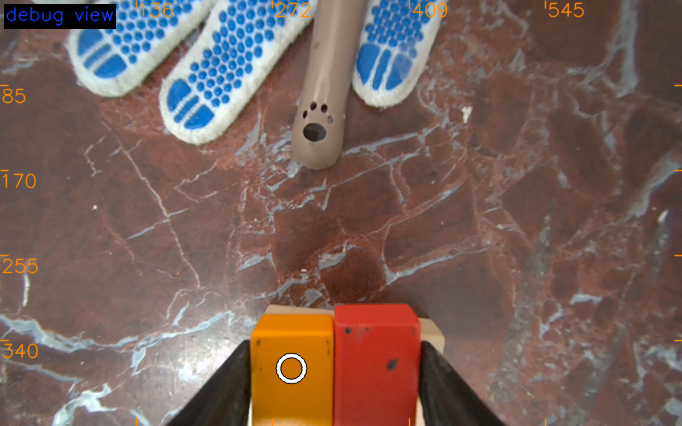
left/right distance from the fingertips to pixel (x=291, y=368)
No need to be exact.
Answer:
Left: 13 millimetres.
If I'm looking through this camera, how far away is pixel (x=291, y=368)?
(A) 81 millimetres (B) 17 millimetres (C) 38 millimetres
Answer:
A
